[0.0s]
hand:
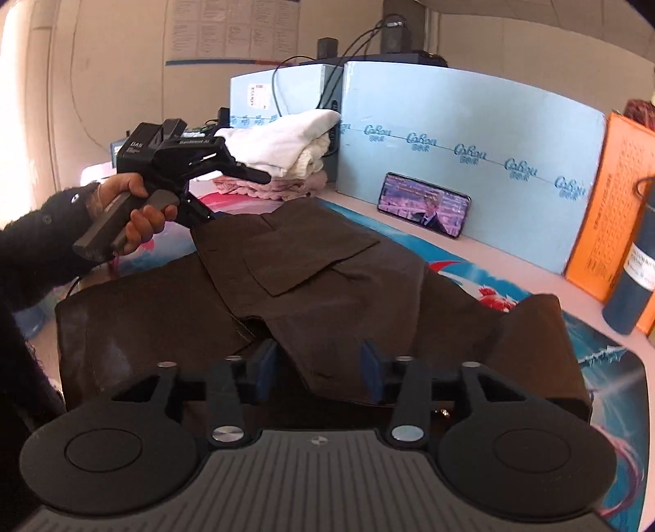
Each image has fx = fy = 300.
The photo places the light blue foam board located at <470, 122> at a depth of 40.0 cm.
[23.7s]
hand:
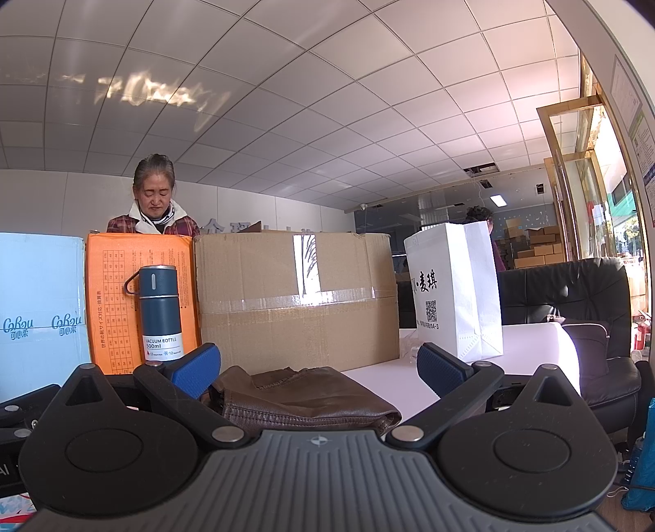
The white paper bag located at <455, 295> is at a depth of 52.0 cm.
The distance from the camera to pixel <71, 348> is 35.0 cm.
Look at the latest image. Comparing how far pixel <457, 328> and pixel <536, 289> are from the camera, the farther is pixel <536, 289>.
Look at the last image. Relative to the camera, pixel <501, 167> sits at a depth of 424.2 cm.
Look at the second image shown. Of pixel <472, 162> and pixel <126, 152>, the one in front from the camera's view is pixel <126, 152>.
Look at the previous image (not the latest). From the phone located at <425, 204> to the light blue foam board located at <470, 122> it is 16.3 cm.
